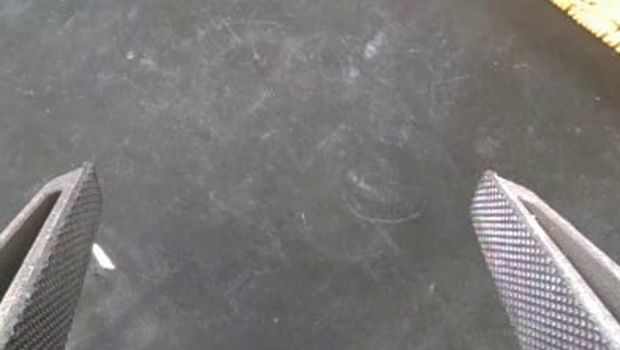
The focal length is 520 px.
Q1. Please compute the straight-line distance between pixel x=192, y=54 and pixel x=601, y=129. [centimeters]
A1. Roughly 21.5 centimeters.

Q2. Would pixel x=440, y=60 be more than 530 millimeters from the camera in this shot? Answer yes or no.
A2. No.

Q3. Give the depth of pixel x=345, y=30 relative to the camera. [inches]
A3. Roughly 11.5 inches.

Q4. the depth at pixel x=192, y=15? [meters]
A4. Roughly 0.298 meters.

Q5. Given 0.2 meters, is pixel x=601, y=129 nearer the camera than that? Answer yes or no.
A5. No.

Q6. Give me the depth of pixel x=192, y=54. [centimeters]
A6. Roughly 28.9 centimeters.

